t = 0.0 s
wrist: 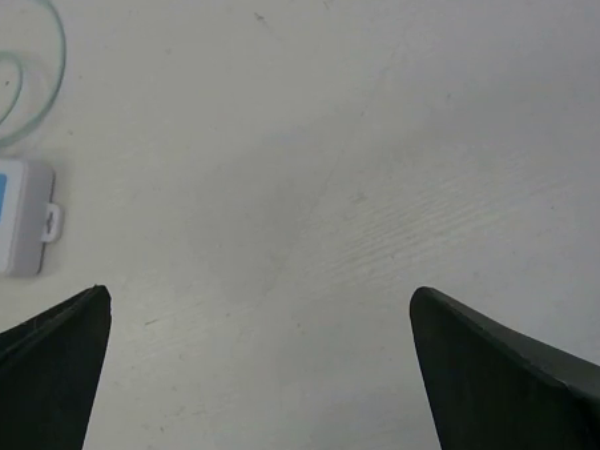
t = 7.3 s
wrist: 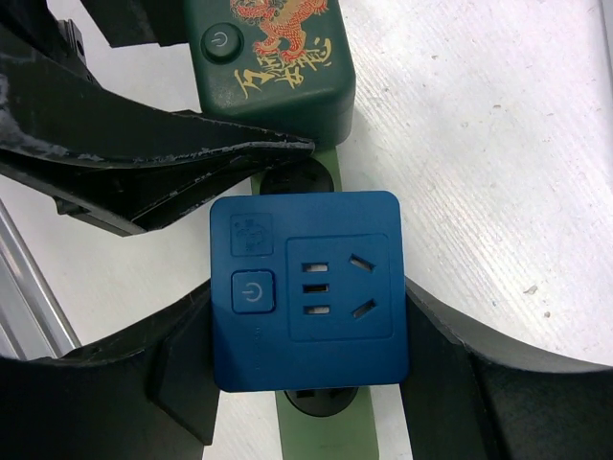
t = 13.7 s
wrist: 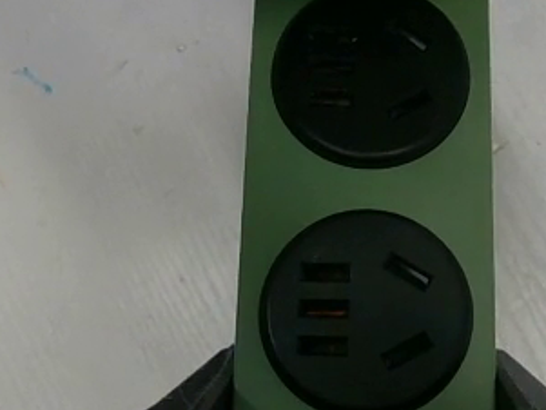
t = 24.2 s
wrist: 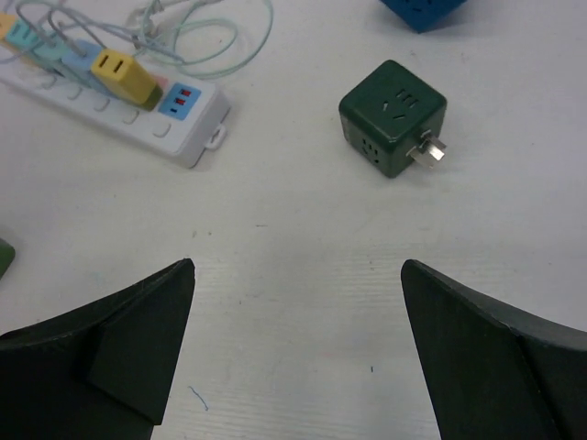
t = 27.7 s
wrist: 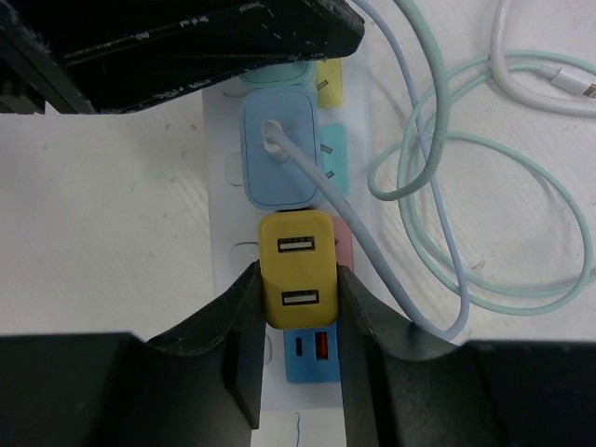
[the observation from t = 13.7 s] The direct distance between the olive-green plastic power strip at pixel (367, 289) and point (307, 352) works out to 15mm.
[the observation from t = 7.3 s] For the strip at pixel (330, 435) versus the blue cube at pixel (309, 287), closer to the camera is the blue cube.
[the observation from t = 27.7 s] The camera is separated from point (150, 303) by 208mm.
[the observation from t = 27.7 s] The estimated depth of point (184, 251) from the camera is 205mm.
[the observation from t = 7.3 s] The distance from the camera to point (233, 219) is 115mm.
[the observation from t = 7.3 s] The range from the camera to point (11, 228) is 274mm.
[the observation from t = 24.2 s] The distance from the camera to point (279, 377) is 267mm.
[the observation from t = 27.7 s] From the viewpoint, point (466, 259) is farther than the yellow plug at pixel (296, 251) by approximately 66mm.
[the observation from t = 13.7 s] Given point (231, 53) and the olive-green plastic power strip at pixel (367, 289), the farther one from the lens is point (231, 53).
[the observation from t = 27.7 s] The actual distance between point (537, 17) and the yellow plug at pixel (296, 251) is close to 176mm.
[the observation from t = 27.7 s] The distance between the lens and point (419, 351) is 67mm.
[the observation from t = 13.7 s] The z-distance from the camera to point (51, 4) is 271mm.
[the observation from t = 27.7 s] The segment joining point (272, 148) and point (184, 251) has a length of 107mm.
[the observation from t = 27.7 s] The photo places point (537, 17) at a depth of 183mm.
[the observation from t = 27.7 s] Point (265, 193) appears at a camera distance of 129mm.
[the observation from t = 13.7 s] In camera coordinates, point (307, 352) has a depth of 119mm.
